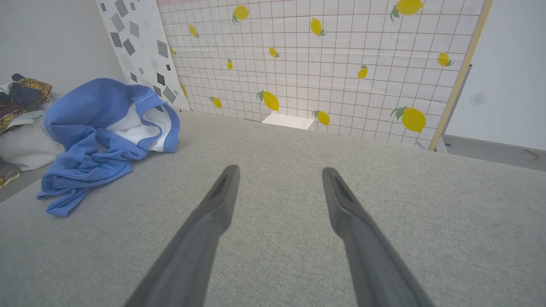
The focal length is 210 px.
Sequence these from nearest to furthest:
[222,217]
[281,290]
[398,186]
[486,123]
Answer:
[222,217], [281,290], [398,186], [486,123]

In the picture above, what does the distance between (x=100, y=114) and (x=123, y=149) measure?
6.2cm

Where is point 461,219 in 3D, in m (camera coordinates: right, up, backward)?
(0.204, -0.072, -0.222)

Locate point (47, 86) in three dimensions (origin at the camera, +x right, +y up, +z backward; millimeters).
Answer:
(-1159, 343, -1020)

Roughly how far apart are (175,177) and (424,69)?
0.783m

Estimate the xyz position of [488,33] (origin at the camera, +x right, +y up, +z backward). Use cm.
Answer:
(72.5, 40.6, -66.9)

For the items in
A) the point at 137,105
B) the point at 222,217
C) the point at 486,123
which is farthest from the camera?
the point at 486,123

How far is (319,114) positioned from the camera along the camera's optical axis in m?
0.916

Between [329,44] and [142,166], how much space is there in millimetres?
716

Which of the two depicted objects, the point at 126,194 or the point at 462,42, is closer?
the point at 126,194

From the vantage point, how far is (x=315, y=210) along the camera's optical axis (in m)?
0.241

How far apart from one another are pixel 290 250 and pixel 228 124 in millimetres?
335

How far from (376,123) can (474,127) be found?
0.411 meters

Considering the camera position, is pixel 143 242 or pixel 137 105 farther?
pixel 137 105

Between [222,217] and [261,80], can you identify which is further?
[261,80]

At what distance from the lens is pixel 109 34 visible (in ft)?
4.095

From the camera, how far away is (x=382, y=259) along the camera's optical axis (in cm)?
6.2

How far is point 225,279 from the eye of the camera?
187mm

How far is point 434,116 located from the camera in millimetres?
718

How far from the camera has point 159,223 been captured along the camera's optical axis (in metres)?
0.244

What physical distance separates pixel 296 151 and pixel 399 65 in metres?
0.583

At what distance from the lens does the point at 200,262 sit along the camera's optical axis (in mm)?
63

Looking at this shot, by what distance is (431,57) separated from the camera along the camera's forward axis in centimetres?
63.7
